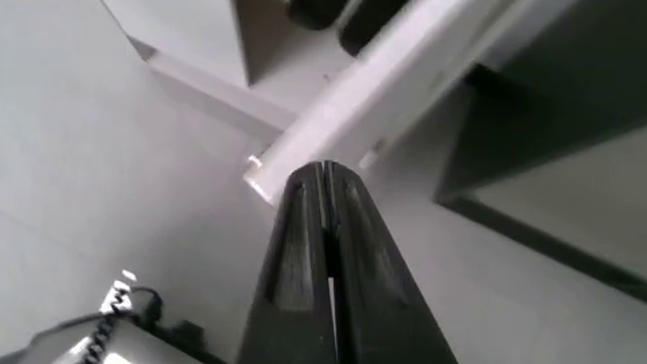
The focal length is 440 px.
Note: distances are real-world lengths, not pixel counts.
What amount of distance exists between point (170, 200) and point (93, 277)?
0.840 feet

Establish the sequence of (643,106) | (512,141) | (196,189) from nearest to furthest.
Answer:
(643,106)
(512,141)
(196,189)

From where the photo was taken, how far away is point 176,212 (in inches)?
39.35

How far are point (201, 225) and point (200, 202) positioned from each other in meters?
0.05

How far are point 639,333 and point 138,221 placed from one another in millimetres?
1190

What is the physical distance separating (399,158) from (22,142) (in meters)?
0.90

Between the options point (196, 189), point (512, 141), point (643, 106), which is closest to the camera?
point (643, 106)

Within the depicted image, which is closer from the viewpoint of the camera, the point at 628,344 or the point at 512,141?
the point at 512,141

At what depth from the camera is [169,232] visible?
3.260ft

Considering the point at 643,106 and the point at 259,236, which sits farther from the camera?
the point at 259,236

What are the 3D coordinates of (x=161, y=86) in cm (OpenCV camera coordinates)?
(-38.7, -22.8, 102.4)

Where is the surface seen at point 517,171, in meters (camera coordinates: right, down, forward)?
(0.282, -0.014, 0.661)

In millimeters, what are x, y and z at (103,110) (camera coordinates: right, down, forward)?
(-525, -171, 1015)

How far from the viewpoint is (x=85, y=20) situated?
104.0cm

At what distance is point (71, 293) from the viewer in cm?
96.7

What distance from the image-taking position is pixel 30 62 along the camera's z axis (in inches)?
40.09

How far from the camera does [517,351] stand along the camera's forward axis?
1.02 m

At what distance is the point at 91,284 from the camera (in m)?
0.97

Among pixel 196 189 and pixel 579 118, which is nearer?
pixel 579 118

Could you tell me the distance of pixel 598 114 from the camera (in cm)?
53.2

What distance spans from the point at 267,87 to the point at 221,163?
232mm

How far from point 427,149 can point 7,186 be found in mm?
1003

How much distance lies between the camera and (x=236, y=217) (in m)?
1.01
